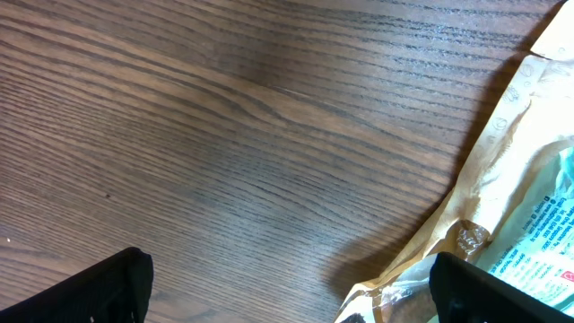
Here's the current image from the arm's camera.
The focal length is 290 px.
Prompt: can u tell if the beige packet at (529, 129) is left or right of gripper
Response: right

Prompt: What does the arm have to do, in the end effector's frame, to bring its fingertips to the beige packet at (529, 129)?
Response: right by 10.7 cm / up by 2.9 cm / forward by 5.0 cm

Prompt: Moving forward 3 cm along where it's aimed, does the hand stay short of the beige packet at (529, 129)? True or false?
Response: true

